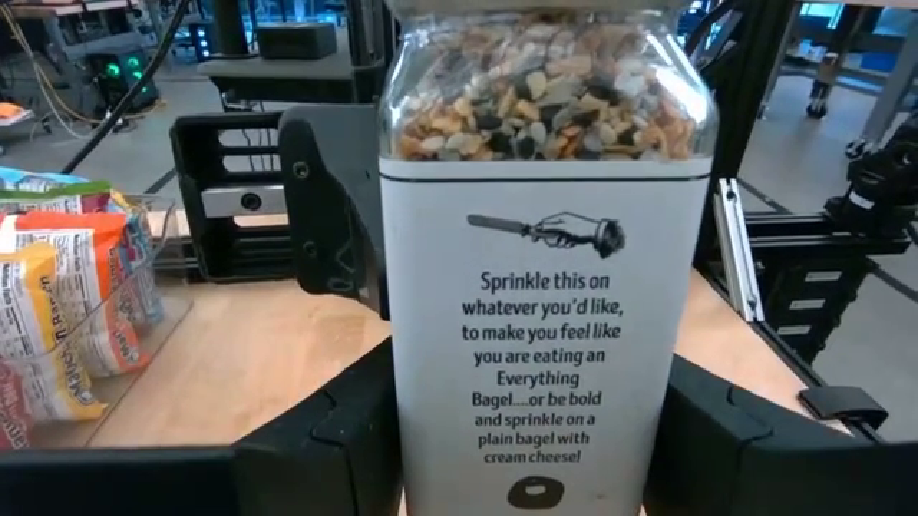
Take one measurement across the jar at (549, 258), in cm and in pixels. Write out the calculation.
True size ≈ 4.2 cm
Edge pixels: (386, 258), (692, 258)
Apparent size = 692 − 386 = 306 px
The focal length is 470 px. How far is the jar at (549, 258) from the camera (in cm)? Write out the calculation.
Depth = focal length × true size / apparent size = 470 × 4.2 / 306 = 6.5 cm
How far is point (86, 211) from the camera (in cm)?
35.7
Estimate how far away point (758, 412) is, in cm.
6.5
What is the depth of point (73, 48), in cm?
356.5
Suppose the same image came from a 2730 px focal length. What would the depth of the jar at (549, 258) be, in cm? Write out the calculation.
Depth = focal length × true size / apparent size = 2730 × 4.2 / 306 = 37.5 cm
